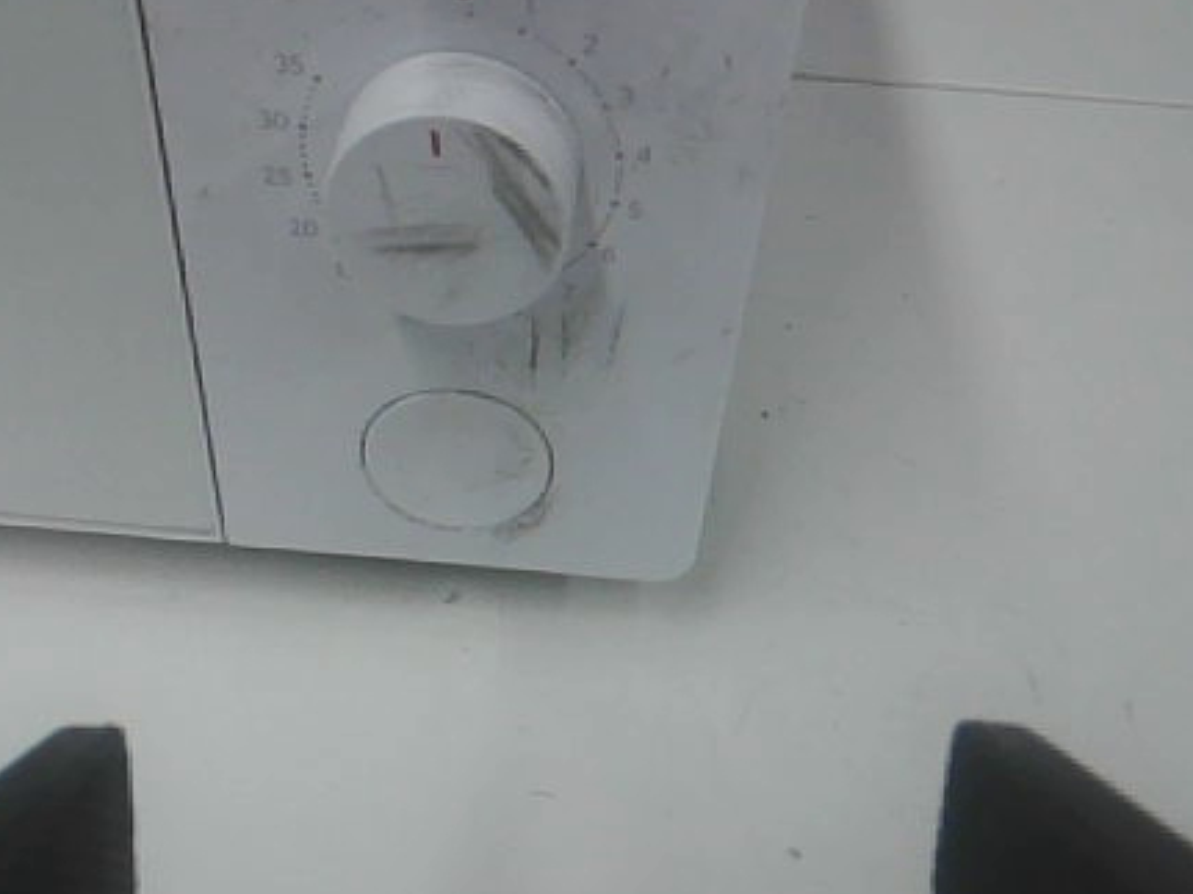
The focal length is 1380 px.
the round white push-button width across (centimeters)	4
